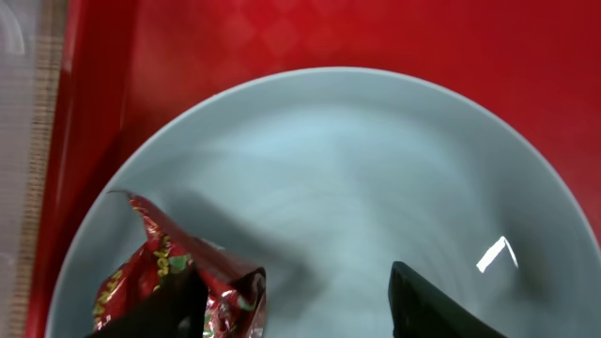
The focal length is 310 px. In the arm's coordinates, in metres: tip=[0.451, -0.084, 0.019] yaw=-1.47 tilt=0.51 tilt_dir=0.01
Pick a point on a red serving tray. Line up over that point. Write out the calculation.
Red serving tray: at (157, 53)
Spot straight below the gripper: (295, 260)
Offset right in the image ≈ -0.055 m
Offset up in the image ≈ 0.080 m
Image right, in the arm's axes = (cos(yaw), sin(yaw)) = (cos(-1.47), sin(-1.47)) = (0.101, -0.995)
Image up, in the arm's axes = (-sin(yaw), cos(yaw)) = (0.995, 0.101)
Move = offset right × image right + offset up × image up = -0.055 × (0.101, -0.995) + 0.080 × (0.995, 0.101) = (0.074, 0.063) m
Goal = tip + move = (0.451, -0.084) + (0.074, 0.063) = (0.525, -0.021) m
Distance to move = √(0.074² + 0.063²) = 0.097 m
Lined up before the move (within 0.02 m)? 0.097 ≥ 0.02, so no
